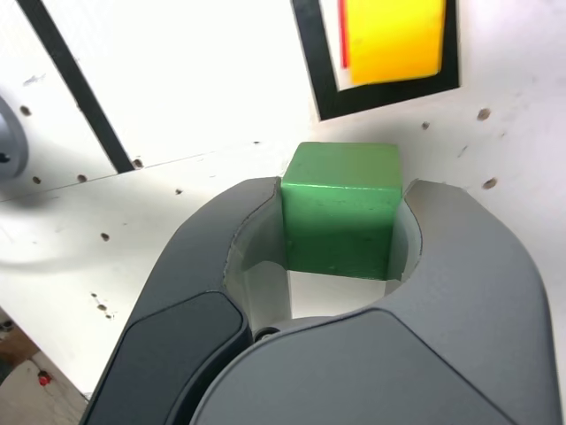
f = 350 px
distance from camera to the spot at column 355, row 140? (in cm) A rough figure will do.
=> 26 centimeters
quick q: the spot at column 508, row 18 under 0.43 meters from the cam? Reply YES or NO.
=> YES
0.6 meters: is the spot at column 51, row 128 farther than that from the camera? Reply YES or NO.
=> NO
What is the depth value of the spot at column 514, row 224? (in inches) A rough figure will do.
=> 11 inches
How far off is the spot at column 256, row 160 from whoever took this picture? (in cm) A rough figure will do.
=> 28 centimeters
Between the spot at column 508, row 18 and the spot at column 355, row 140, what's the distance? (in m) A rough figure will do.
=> 0.12 meters
